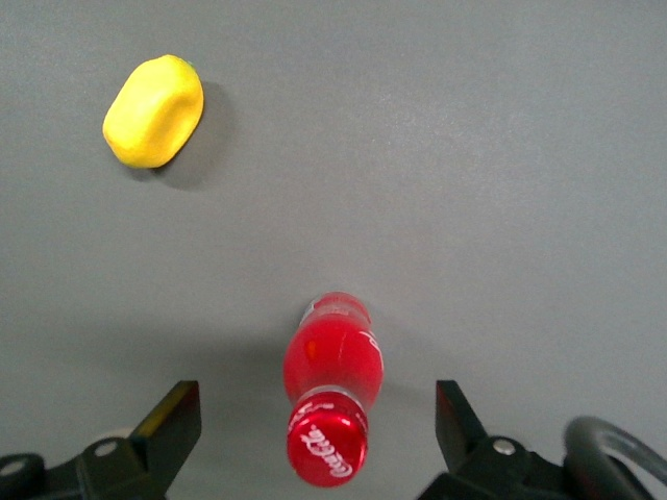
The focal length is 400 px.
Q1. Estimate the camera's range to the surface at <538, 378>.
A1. approximately 32.1 centimeters

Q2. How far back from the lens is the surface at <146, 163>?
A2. approximately 27.8 centimeters

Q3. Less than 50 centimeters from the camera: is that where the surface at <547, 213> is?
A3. yes

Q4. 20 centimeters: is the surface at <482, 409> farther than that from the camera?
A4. yes

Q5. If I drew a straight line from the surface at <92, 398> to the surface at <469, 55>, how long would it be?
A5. approximately 39.8 centimeters

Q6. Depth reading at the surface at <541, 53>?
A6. approximately 30.9 centimeters

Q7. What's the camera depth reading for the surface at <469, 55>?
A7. approximately 30.8 centimeters

